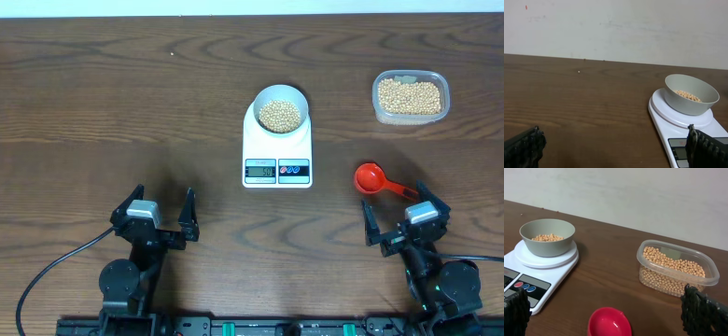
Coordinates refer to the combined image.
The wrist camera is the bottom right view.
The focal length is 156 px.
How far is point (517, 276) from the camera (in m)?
0.299
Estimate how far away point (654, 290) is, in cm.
33.3
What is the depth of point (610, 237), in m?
0.519
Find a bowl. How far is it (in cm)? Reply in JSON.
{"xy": [547, 236], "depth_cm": 38.8}
